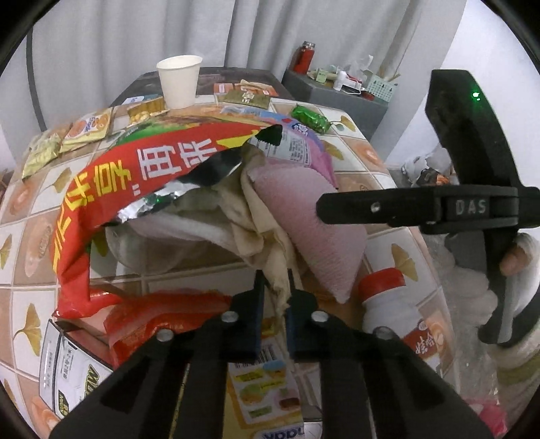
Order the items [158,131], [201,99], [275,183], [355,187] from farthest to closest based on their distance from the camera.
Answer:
1. [201,99]
2. [355,187]
3. [275,183]
4. [158,131]

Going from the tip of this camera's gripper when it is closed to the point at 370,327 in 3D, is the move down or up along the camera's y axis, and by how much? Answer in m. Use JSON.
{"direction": "down", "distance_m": 0.038}

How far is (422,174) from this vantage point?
40.99 inches

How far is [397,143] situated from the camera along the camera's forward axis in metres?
1.051

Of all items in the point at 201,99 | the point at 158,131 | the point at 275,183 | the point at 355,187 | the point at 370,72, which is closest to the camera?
the point at 158,131

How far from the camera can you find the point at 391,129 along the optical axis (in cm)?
104.4

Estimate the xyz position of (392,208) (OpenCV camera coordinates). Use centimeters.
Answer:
(5.8, -0.9, 8.7)

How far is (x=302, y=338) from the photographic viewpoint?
7.0cm

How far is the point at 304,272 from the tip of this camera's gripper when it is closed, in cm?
4.6

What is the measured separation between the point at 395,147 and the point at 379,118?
24.9cm

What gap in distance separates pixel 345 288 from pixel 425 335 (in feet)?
0.234

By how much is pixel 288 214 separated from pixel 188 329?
0.299 feet

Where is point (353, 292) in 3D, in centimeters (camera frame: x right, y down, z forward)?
(7.3, 5.8, 16.6)

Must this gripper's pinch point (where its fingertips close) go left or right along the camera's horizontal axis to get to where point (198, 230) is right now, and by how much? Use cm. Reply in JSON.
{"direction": "left", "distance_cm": 4.0}

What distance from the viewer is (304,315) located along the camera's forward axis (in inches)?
3.20

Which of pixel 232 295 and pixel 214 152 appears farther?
pixel 232 295

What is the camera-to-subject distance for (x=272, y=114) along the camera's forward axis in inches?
10.68

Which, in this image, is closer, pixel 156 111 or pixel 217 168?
pixel 217 168

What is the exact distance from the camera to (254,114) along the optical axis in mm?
261

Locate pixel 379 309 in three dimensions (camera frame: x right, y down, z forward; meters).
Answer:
(0.079, 0.059, 0.126)

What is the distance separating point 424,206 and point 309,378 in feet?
0.437

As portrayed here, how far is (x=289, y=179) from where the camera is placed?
0.464ft

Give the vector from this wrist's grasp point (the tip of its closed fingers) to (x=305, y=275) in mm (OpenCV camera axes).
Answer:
(29, 5, 36)

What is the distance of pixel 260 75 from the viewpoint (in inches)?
24.01

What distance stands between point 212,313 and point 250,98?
1.005 ft
